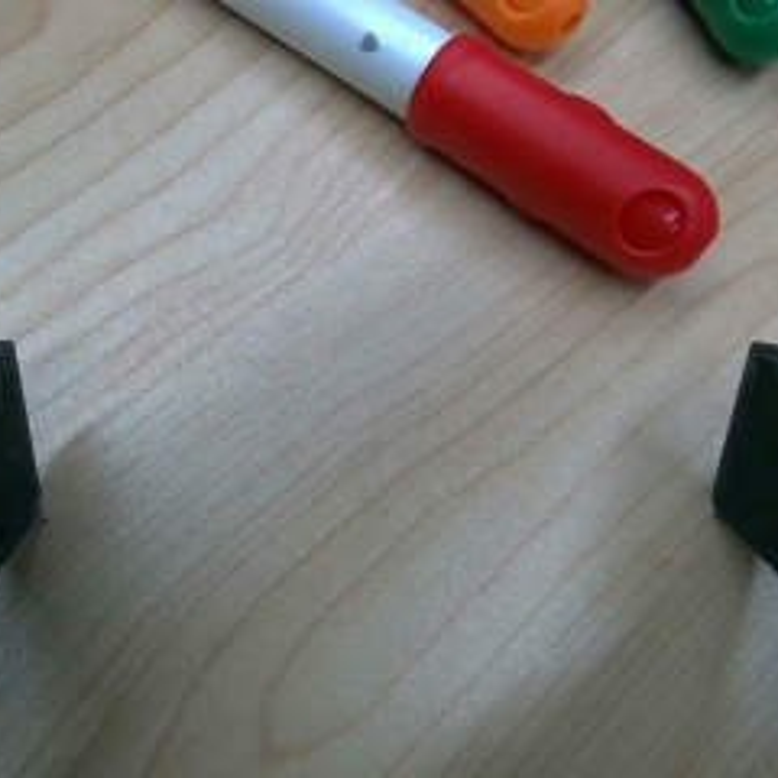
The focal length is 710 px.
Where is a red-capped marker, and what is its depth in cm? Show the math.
Position in the image: (542, 153)
Edges: (444, 153), (507, 59)
Size in the image = sqrt((507 - 444)^2 + (153 - 59)^2) = 113 px
Real size: about 1.6 cm
Distance from the camera = focal length * real size / size in the image = 710 * 1.6 / 113 = 10.1 cm
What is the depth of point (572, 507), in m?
0.094
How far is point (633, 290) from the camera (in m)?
0.107
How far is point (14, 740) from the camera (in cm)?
8.4
